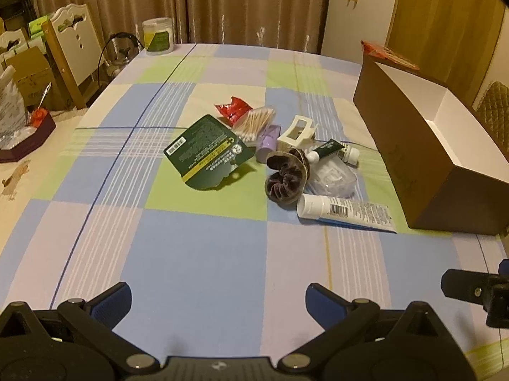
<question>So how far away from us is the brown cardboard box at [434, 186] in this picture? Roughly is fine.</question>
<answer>I'd estimate 23 centimeters.</answer>
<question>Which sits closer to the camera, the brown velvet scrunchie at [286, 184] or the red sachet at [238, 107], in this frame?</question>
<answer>That would be the brown velvet scrunchie.</answer>
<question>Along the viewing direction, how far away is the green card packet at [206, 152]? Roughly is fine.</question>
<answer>Around 34 centimeters.</answer>
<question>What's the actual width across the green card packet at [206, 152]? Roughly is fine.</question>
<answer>About 9 centimeters.</answer>
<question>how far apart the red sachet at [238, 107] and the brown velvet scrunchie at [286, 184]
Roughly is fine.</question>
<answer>It comes to 19 centimeters.</answer>
